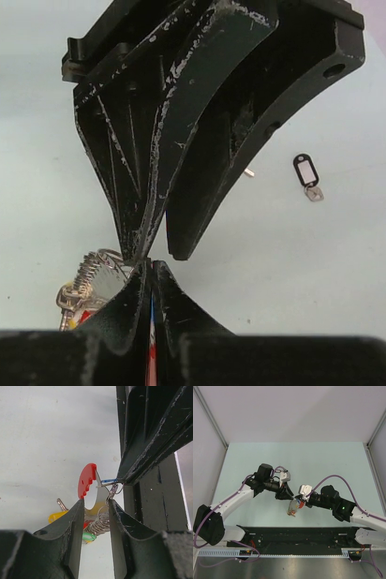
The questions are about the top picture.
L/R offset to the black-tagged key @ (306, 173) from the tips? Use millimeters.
right 196 mm
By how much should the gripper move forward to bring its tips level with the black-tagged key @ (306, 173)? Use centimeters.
approximately 26.6 cm
